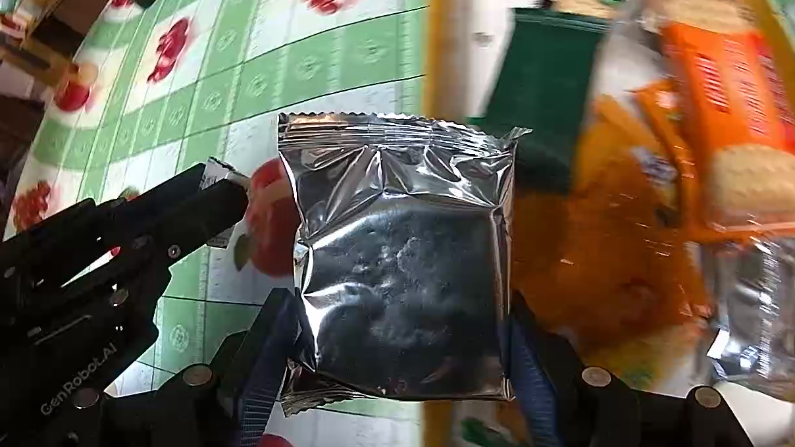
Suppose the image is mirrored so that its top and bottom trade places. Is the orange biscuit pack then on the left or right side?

Right

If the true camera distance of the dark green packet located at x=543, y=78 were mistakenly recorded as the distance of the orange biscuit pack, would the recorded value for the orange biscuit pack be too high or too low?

Too high

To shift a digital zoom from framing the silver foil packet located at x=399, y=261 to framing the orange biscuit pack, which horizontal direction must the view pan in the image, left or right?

Right

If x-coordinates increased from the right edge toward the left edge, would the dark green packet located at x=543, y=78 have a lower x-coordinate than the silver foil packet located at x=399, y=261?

Yes

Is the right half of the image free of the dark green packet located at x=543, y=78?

No

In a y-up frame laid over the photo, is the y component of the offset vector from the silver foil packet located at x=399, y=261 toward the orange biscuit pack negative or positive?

Positive

